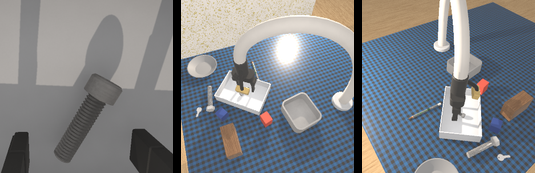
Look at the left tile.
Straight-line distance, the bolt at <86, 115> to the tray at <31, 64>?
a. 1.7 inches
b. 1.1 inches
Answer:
a
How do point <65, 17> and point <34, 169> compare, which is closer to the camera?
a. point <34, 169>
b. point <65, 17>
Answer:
b
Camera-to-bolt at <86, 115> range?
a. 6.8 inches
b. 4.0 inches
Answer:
b
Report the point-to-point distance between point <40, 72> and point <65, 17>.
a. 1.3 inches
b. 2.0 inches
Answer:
a
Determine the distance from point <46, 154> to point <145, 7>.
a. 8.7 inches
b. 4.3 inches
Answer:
b
